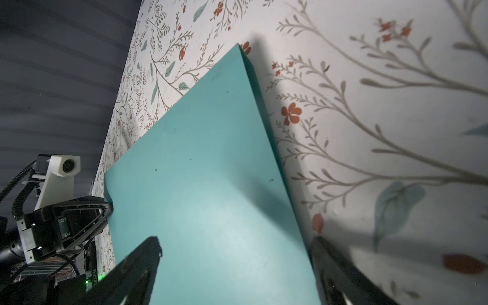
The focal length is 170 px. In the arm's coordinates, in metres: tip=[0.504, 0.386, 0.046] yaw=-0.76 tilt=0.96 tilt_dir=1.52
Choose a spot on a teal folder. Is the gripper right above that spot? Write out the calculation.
Teal folder: at (195, 189)
Going straight down, the gripper lands at: (256, 237)
Offset right in the picture ≈ -0.059 m
Offset up in the picture ≈ 0.028 m
Picture right, in the arm's axes = (cos(yaw), sin(yaw)) = (cos(-0.76), sin(-0.76)) = (0.725, -0.689)
Picture up, in the arm's axes = (-sin(yaw), cos(yaw)) = (0.689, 0.725)
Move = offset right × picture right + offset up × picture up = -0.059 × (0.725, -0.689) + 0.028 × (0.689, 0.725) = (-0.023, 0.061) m
Target = tip + move = (0.504, 0.386) + (-0.023, 0.061) = (0.481, 0.447) m
Distance to move = √((-0.023)² + 0.061²) = 0.065 m
Lined up (within 0.02 m)? 0.065 ≥ 0.02, so no
